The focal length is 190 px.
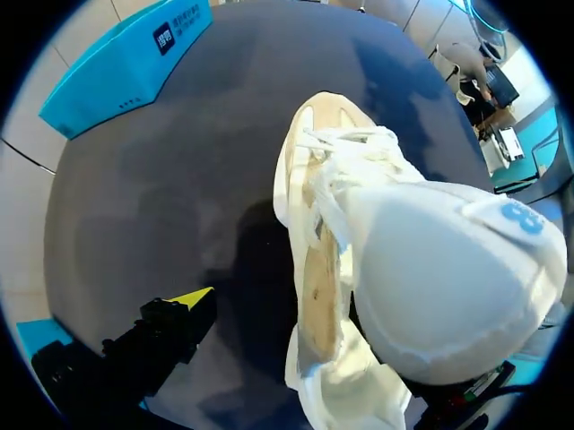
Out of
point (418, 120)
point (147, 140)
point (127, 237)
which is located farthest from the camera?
point (418, 120)

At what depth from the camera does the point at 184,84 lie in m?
0.20

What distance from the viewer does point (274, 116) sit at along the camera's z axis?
193 mm

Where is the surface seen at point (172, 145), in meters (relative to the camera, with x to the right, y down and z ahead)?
(-0.131, -0.086, 0.181)

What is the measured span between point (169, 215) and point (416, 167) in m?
0.29

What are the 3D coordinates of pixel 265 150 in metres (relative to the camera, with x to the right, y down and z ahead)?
(-0.020, -0.071, 0.183)

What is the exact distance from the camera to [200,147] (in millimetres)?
181

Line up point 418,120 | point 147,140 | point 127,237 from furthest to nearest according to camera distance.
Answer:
point 418,120 → point 147,140 → point 127,237

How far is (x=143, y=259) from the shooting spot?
0.16 meters

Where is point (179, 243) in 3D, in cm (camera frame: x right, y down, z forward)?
(-10.1, 2.3, 16.2)

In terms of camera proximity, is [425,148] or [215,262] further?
[425,148]

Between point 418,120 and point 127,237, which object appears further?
point 418,120

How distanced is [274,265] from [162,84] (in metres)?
0.32

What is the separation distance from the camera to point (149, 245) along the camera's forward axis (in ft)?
0.52

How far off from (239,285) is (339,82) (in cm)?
28.6

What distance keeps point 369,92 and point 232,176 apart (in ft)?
0.75

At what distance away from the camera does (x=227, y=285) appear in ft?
0.52

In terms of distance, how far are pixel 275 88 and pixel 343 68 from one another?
0.13 metres

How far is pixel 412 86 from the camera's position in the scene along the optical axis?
0.23m

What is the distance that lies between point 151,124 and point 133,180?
0.278 feet

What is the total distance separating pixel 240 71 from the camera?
0.21 m

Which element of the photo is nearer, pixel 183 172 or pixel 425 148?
pixel 183 172

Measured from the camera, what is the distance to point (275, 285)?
0.16 meters
